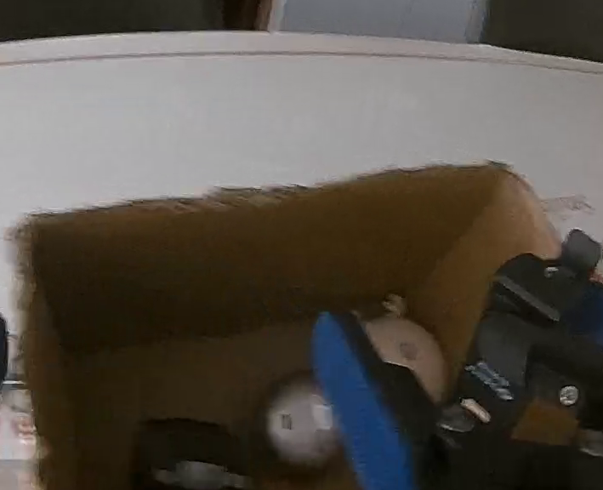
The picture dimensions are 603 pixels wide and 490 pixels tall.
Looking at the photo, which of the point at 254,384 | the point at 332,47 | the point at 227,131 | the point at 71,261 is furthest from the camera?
the point at 332,47

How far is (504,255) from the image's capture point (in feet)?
0.87

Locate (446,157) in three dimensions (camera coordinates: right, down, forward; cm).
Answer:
(13.9, -7.7, 47.8)

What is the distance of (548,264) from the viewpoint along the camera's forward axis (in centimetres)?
15.0

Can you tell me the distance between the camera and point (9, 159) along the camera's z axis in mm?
359

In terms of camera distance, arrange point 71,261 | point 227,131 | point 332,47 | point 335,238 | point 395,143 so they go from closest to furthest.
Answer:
point 71,261, point 335,238, point 227,131, point 395,143, point 332,47

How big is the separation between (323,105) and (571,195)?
0.28m

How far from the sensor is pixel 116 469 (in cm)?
26.2

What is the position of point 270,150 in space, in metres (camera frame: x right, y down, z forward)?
(-0.025, -0.078, 0.430)

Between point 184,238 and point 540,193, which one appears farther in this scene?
point 540,193

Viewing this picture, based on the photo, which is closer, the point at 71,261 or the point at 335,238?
the point at 71,261

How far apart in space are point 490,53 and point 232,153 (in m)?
0.40

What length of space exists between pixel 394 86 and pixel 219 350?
339 millimetres

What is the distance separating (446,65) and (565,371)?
0.52 m

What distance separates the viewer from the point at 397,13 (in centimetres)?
106.0

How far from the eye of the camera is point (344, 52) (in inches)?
21.03

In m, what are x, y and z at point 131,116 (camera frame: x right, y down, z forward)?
(-0.142, -0.108, 0.413)

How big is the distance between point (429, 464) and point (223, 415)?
0.766ft

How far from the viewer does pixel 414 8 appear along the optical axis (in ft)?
3.47

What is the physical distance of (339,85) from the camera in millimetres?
500

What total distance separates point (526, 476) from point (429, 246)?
227 mm

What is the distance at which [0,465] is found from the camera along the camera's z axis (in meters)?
0.25

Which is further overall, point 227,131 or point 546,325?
point 227,131
